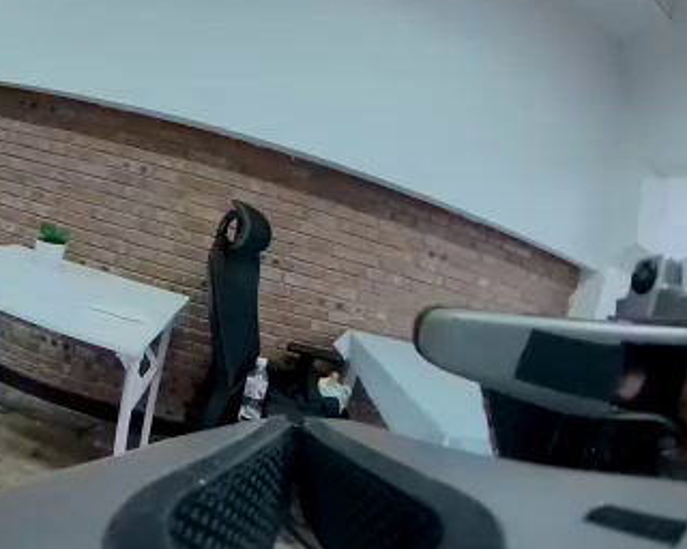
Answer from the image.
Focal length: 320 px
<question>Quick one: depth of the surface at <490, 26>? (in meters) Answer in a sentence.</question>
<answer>The camera is separated from the surface at <490, 26> by 1.44 m.</answer>
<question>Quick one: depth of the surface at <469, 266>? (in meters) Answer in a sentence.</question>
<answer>The camera is separated from the surface at <469, 266> by 1.72 m.</answer>
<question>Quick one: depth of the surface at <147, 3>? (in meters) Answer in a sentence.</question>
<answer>The camera is separated from the surface at <147, 3> by 0.98 m.</answer>
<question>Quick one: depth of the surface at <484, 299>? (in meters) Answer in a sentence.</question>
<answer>The camera is separated from the surface at <484, 299> by 1.78 m.</answer>
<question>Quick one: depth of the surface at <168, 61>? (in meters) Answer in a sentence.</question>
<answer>The camera is separated from the surface at <168, 61> by 1.05 m.</answer>
